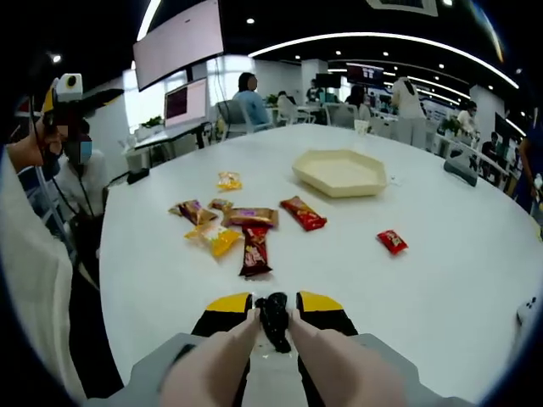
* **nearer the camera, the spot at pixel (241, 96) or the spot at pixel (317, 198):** the spot at pixel (317, 198)
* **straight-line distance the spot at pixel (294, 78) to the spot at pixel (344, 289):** 6.71 m
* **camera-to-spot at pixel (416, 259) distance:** 0.18 m
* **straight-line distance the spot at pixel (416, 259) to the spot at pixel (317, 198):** 0.20 m
